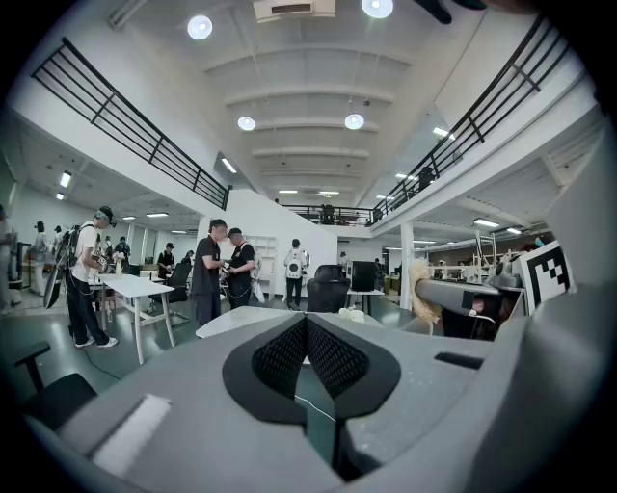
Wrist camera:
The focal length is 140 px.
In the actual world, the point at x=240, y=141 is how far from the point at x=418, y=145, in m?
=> Close to 6.977 m.
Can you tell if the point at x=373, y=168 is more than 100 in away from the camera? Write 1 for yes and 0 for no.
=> 1
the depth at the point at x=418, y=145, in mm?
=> The point at x=418, y=145 sits about 4014 mm away.
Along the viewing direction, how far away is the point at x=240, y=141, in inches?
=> The point at x=240, y=141 sits about 194.7 in away.
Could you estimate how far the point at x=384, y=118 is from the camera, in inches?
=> 159.9 in or so.
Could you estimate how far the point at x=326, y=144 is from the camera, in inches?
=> Close to 219.1 in.
